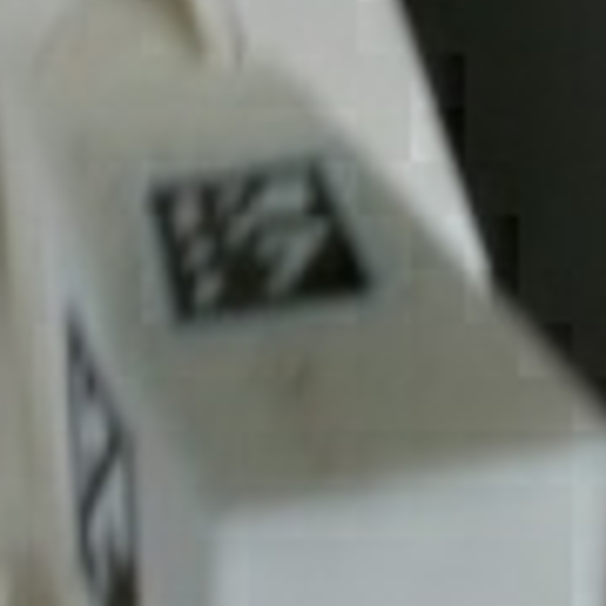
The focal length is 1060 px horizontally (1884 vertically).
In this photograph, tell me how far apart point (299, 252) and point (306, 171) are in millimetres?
13

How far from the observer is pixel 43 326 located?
13.5cm

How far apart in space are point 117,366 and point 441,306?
0.103 ft

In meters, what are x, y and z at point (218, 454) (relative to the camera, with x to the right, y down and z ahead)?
(-0.007, 0.007, 0.088)

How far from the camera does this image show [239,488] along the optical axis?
3.37 inches

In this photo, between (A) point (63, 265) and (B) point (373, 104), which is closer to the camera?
(A) point (63, 265)

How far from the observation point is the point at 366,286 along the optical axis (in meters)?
0.106

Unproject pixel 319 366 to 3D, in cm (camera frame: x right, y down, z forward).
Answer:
(0.2, 0.3, 9.7)

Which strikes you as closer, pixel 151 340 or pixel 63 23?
pixel 151 340

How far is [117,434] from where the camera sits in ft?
0.345

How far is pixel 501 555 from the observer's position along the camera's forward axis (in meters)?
0.089

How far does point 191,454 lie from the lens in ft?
0.291

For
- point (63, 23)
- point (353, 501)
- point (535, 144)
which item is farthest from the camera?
point (535, 144)

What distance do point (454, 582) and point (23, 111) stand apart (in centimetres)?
7.4

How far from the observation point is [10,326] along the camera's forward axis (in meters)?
0.172

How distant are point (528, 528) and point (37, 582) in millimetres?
114

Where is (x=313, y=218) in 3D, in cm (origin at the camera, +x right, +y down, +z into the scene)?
(0.1, -0.5, 11.5)

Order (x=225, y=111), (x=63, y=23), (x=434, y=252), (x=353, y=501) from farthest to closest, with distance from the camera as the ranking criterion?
(x=63, y=23) → (x=225, y=111) → (x=434, y=252) → (x=353, y=501)

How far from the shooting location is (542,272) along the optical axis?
0.651 ft

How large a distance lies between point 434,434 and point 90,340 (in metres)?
0.039

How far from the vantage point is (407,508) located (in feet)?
0.283

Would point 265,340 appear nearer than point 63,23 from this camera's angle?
Yes
